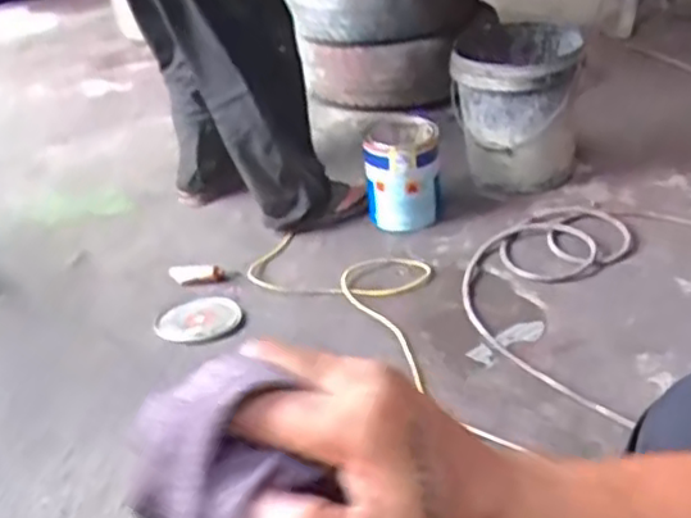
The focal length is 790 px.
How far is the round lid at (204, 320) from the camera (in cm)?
148.5
